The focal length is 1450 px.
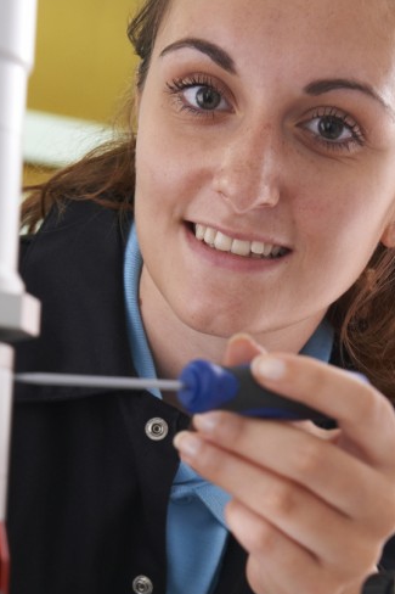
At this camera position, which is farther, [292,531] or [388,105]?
[388,105]

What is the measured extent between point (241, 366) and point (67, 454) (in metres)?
0.44

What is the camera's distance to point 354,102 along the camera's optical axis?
1.00m

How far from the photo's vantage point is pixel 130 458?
41.1 inches

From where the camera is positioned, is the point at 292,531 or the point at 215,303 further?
the point at 215,303

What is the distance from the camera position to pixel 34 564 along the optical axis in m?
1.02

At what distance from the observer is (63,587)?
3.31ft

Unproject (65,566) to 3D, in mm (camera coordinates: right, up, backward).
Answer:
(-94, -191, -1018)

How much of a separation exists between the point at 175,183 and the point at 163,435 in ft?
0.58

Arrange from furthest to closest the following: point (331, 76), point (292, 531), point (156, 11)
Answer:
point (156, 11)
point (331, 76)
point (292, 531)

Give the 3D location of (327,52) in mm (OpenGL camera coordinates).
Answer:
(86, 161, -981)

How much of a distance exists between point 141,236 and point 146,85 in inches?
4.7

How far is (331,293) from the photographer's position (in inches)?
41.3

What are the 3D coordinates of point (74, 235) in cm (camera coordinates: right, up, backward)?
(-10, 5, -118)

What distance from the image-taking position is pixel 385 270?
4.04ft

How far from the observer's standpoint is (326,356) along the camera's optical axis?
1175 millimetres

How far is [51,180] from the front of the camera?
1299mm

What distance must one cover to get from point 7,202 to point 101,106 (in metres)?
1.55

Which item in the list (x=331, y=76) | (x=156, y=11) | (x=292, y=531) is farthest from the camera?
(x=156, y=11)

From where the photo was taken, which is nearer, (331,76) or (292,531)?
(292,531)

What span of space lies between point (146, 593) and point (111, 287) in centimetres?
25

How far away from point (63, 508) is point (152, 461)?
8 cm

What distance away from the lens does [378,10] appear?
3.37 feet
